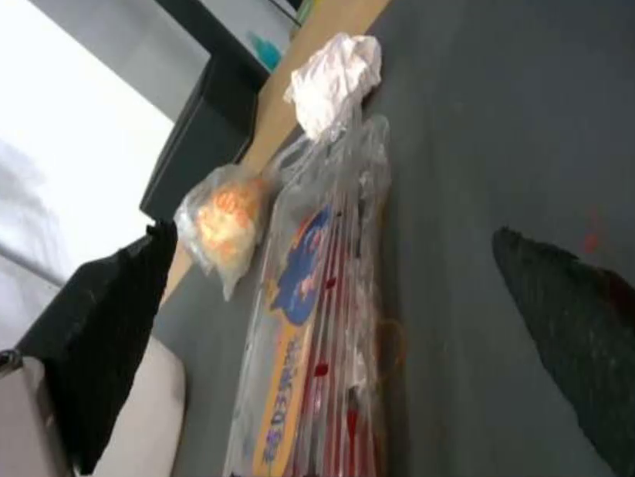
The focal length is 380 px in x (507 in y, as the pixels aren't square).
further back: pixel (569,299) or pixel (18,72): pixel (18,72)
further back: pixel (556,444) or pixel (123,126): pixel (123,126)
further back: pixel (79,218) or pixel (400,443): pixel (79,218)
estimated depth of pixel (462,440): 154 mm
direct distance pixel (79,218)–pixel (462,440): 923 mm
